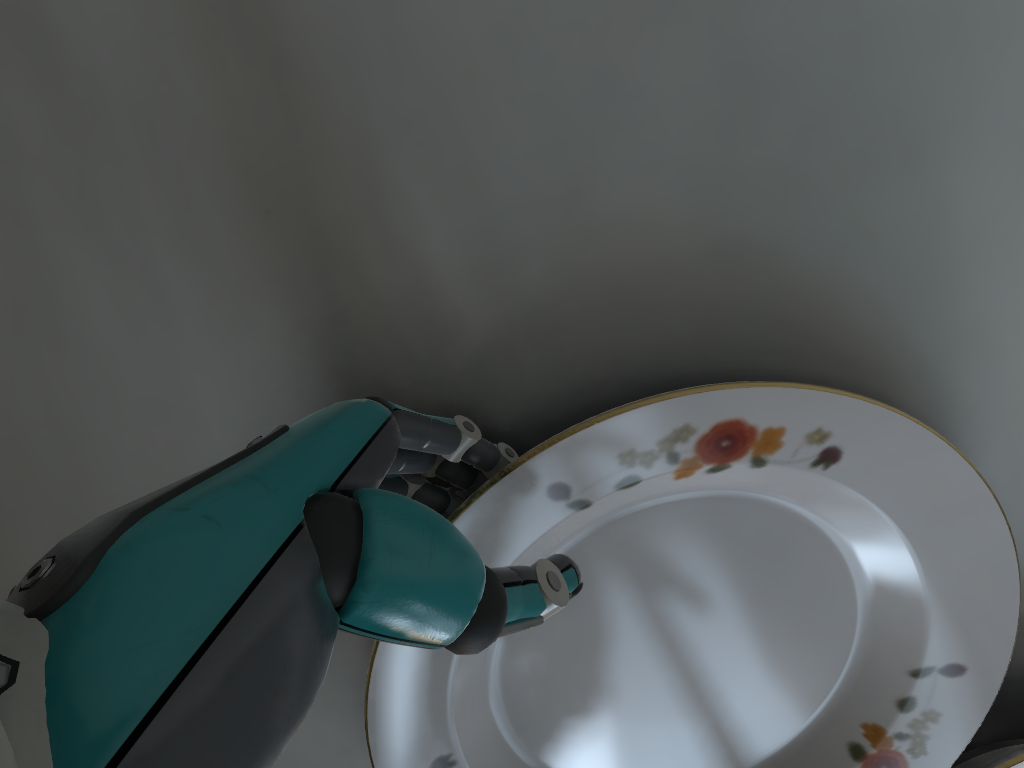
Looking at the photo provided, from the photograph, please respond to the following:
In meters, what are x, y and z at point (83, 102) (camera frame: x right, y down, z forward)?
(-0.116, -0.076, 0.098)

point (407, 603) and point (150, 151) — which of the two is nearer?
point (407, 603)

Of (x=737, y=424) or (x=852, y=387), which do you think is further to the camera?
(x=852, y=387)

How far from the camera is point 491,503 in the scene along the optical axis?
108mm

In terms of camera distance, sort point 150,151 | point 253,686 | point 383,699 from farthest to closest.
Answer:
1. point 383,699
2. point 150,151
3. point 253,686

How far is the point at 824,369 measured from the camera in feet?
0.436

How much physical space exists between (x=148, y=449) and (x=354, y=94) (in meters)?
0.130

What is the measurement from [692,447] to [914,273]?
0.105 metres

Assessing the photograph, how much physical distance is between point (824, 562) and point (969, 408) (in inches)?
3.26

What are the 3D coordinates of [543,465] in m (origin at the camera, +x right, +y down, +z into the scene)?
(0.009, 0.024, 0.106)

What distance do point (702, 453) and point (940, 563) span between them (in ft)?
0.354

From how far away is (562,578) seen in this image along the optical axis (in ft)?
0.286

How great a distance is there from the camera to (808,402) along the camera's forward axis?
0.108 metres

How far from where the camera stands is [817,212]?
0.120 m

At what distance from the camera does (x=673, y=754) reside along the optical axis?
0.532 feet

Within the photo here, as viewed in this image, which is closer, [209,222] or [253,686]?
[253,686]

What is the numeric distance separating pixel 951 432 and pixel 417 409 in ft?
0.685

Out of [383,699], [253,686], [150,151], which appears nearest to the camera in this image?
[253,686]

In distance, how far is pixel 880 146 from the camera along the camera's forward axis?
4.59 inches

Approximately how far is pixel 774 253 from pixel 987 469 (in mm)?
137

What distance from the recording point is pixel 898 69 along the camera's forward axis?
0.367 feet

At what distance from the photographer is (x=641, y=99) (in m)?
0.108

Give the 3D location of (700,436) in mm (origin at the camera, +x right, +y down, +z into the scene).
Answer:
(58, 16, 111)
